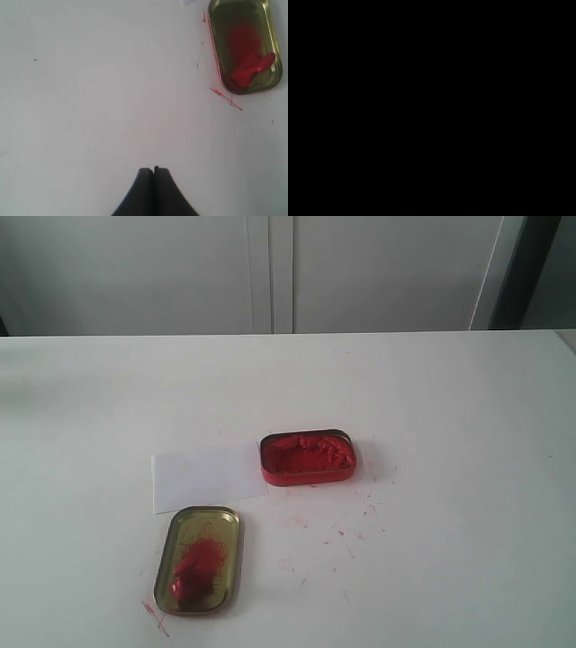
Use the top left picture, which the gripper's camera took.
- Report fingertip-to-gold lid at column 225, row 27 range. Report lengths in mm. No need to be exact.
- 279 mm from the fingertips.
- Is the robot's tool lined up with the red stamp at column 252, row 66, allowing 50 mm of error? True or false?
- False.
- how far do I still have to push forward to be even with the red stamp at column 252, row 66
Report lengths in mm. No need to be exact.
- 209 mm forward.
